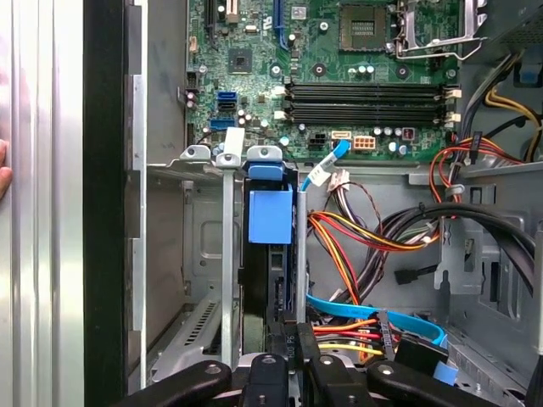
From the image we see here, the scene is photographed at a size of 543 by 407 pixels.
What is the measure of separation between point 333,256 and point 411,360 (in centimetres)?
13.0

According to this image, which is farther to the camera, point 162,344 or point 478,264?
point 478,264

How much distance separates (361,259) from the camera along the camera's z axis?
0.316 meters

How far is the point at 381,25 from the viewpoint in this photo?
0.980 feet

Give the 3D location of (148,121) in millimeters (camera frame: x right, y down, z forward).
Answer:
(-84, -59, 229)

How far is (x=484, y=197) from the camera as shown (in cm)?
26.0

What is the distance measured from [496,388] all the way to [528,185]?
12.6 centimetres

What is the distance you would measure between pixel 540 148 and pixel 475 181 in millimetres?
98

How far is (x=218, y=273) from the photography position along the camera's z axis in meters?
0.324

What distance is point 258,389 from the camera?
3.67 inches

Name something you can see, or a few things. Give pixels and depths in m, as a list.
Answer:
- disk (270, 216): 0.167 m

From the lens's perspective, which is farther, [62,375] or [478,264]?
[62,375]

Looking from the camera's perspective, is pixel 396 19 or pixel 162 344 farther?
pixel 396 19

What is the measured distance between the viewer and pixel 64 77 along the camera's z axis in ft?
1.067

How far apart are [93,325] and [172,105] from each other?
0.601ft

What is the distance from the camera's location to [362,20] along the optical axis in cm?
29.9

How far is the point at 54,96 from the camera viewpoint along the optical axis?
326mm

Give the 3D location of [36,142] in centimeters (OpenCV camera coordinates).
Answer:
(-23.2, -6.4, 32.7)
